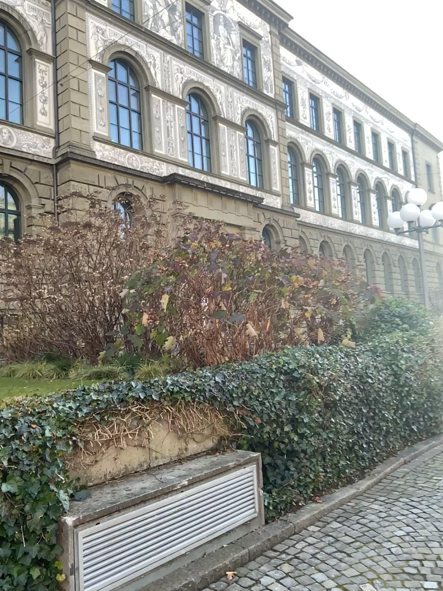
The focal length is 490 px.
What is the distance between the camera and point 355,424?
4.96 meters

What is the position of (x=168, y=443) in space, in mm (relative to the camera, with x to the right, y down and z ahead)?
(-395, 1168, 3727)

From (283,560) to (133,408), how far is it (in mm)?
1443

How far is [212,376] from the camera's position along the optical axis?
4.17 m

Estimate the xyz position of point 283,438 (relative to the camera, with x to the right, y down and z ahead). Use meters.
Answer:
(0.57, 1.34, 4.39)

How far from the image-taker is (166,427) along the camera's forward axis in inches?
146

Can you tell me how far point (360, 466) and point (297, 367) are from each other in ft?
3.93

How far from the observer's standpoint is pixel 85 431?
125 inches

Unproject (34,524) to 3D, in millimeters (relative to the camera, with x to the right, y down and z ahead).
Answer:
(-970, 1225, 2566)

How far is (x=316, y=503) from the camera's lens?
425cm

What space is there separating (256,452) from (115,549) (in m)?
1.63

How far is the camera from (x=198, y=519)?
3.39m

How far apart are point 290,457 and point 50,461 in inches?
95.2

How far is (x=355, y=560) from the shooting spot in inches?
130

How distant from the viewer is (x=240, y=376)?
170 inches

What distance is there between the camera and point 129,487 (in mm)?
3045
